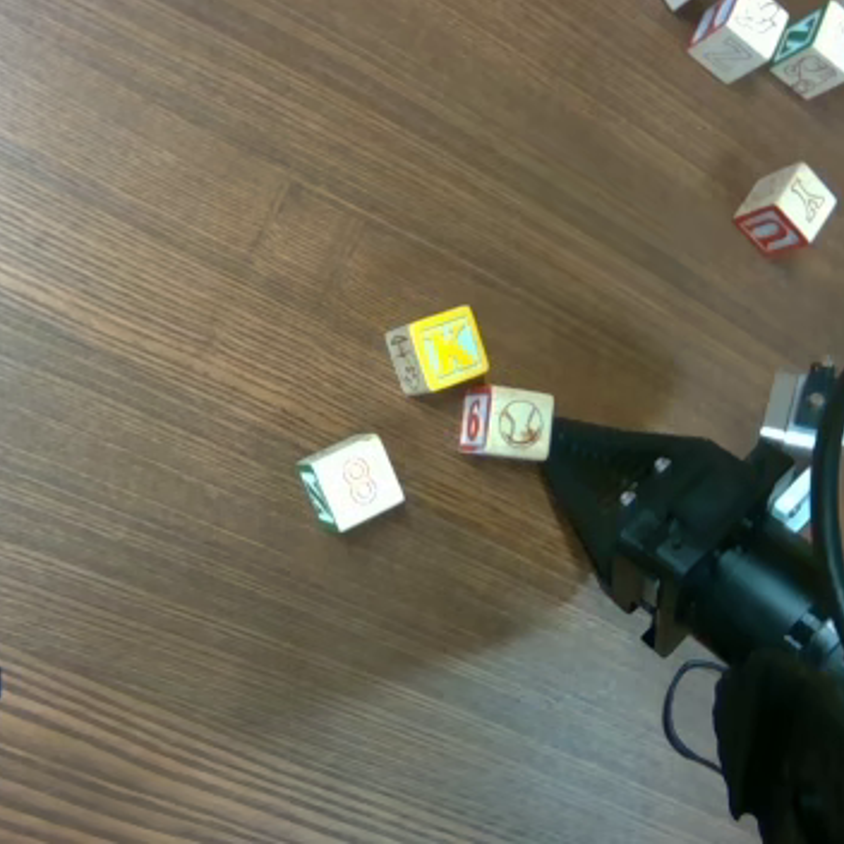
Input: If the baseball cube at (507, 413) should be pushed away from the pale cube at (353, 487), do the fingers go on its left or right side in the camera image? Return JSON.
Output: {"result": "left"}
Input: Suppose a gust pushed the baseball cube at (507, 413) leftward in the camera's view. Would that bring it nearer to the pale cube at (353, 487) side to side? Return JSON.
Output: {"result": "yes"}
